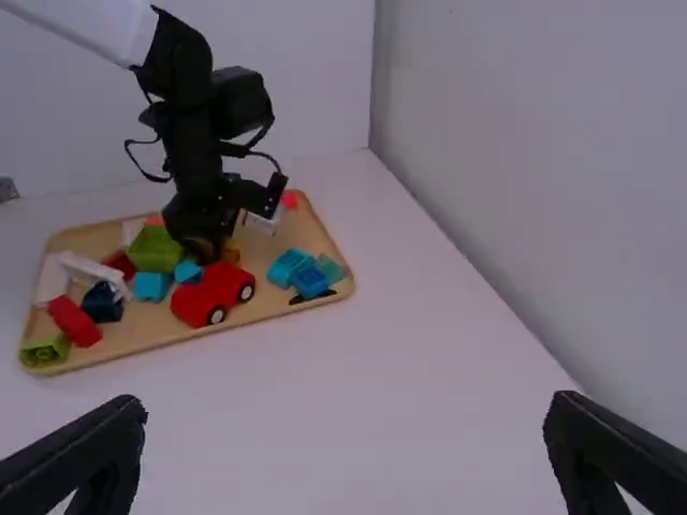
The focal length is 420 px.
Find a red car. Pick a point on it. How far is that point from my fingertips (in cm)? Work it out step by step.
Where the fingertips would meet: at (347, 416), depth ≈ 9.5 cm
Red car: at (204, 303), depth ≈ 47.4 cm
Forward = object depth - fingertip depth = 47.4 - 9.5 = 37.9 cm
Right of the fingertips ≈ -15.9 cm
Down from the fingertips ≈ 1.1 cm
Distance = sqrt(forward^2 + right^2 + down^2) = sqrt(37.9^2 + (-15.9)^2 + 1.1^2) = 41.1 cm
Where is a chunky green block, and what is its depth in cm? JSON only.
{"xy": [154, 251], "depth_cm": 51.9}
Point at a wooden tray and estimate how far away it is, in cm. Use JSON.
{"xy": [148, 326], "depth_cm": 48.0}
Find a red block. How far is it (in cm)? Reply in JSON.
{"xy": [68, 315], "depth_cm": 44.6}
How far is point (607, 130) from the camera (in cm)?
37.7
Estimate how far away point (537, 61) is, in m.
0.436
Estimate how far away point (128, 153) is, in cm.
70.2
